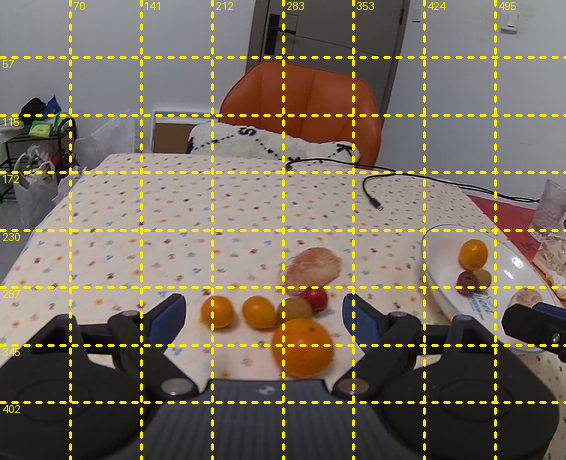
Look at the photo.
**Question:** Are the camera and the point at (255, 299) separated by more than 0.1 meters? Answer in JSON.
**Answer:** {"answer": true}

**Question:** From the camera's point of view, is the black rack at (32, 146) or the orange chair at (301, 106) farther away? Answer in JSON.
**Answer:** {"answer": "black rack"}

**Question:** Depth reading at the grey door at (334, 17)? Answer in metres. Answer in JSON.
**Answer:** {"answer_m": 1.358}

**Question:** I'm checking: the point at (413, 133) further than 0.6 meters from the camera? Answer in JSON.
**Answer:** {"answer": true}

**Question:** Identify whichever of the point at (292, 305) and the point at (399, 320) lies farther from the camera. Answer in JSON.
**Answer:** {"answer": "point at (292, 305)"}

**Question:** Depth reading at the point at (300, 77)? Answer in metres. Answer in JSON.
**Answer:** {"answer_m": 0.853}

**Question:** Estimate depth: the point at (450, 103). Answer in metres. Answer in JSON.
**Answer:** {"answer_m": 1.166}

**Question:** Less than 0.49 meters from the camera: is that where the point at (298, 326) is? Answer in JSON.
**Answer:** {"answer": true}

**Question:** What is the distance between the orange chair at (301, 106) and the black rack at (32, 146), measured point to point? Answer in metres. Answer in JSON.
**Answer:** {"answer_m": 1.515}

